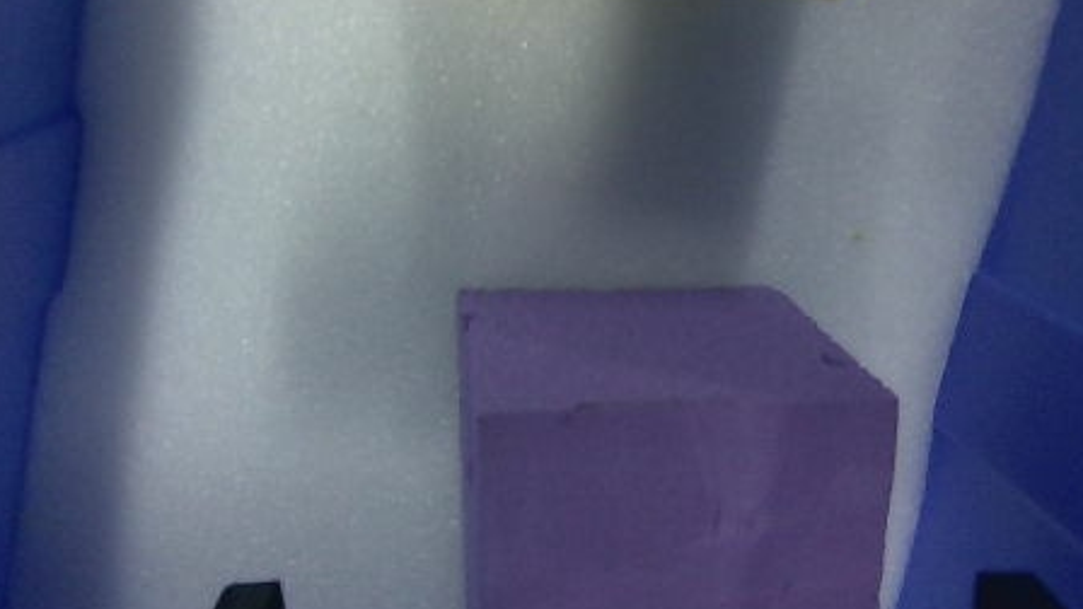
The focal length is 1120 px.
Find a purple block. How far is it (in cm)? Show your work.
Position in the image: (680, 453)
Opposite edges: (468, 538), (884, 531)
Apparent size = sqrt((884 - 468)**2 + (538 - 531)**2) = 416 px
True size ~ 5.9 cm
Distance from the camera = focal length * true size / apparent size = 1120 * 5.9 / 416 = 15.9 cm
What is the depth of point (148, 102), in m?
0.196
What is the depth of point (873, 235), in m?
0.214
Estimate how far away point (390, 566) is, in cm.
21.7
